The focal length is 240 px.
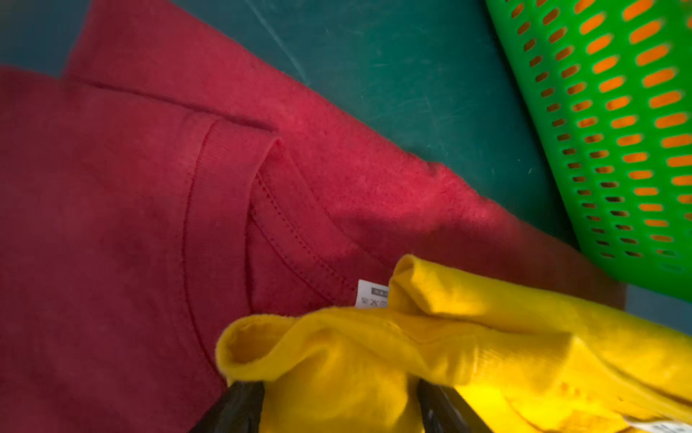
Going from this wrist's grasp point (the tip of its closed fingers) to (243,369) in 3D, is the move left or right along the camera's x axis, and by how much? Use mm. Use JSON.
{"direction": "left", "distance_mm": 31}

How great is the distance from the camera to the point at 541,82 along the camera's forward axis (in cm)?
11.3

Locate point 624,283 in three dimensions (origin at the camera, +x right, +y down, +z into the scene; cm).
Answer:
(14.8, 2.9, 12.7)

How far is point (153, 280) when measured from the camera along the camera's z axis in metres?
0.09

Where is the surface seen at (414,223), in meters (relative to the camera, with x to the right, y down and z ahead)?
(0.034, 0.000, 0.115)

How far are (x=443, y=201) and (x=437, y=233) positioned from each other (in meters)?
0.01

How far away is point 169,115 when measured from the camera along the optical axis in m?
0.09

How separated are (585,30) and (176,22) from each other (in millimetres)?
155

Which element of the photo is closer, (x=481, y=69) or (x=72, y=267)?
(x=72, y=267)

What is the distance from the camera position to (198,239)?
92 millimetres

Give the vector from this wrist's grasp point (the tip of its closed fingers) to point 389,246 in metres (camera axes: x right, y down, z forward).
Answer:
(0.021, -0.040, 0.018)

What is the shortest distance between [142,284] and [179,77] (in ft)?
0.25

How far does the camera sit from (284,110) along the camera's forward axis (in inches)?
4.07

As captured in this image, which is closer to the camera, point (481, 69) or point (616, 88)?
point (616, 88)

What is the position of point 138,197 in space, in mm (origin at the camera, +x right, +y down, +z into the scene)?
(-75, -9, 88)

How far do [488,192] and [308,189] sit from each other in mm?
98

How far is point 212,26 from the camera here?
0.10 meters

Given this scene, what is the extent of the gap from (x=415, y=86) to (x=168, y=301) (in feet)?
0.46

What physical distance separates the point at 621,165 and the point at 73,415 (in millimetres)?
233

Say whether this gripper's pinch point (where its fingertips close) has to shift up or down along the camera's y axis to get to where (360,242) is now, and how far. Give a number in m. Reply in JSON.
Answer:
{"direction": "up", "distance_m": 0.043}

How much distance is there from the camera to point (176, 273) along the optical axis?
90 mm

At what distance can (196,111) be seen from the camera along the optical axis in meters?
0.10

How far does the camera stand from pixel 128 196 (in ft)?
0.29

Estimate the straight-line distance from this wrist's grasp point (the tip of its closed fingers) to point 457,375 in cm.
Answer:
4.2

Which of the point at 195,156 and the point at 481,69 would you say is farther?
the point at 481,69
